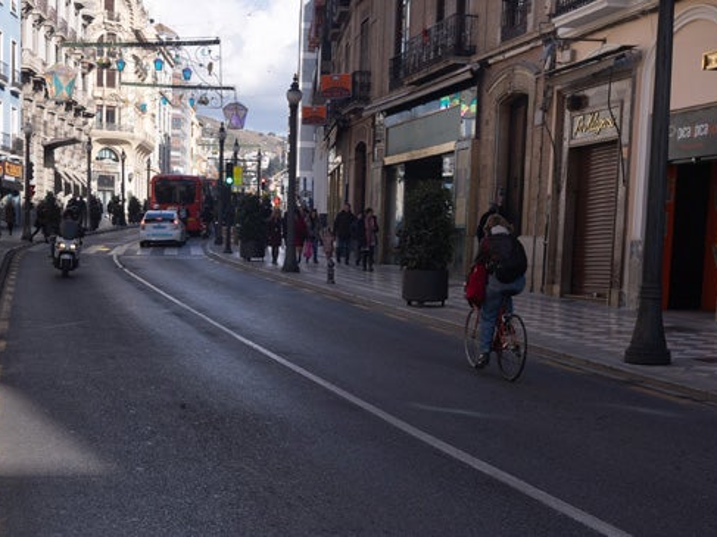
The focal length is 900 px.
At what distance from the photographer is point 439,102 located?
26164 millimetres

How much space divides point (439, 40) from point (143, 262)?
1084cm

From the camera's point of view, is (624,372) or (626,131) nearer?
(624,372)

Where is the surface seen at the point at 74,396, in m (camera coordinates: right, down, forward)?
(-2.31, 1.04, 7.35)

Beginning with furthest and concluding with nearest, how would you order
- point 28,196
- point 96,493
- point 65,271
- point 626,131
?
point 28,196, point 65,271, point 626,131, point 96,493

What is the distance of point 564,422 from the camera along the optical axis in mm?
6890

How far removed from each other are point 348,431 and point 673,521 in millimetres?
2455

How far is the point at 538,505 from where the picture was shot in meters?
4.76

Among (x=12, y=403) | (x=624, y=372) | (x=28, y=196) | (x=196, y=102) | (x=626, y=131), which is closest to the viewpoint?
(x=12, y=403)

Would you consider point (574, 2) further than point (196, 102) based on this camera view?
No

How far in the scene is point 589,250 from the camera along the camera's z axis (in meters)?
18.8

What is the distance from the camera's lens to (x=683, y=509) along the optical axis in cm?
476

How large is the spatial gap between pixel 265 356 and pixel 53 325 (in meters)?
3.71

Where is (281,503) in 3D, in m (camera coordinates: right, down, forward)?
(-0.40, 1.22, 4.68)

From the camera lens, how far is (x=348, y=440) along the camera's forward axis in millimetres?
6087

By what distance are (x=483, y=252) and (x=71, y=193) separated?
63.2 metres

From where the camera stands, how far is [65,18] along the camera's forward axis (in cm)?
6307

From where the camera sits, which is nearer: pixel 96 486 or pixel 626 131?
pixel 96 486

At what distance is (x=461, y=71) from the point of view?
2363 cm

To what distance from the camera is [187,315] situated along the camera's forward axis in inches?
536

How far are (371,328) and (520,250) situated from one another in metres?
4.28

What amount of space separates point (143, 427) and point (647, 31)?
44.1 ft

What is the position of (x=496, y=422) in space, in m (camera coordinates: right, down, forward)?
(1.05, 1.17, 6.80)
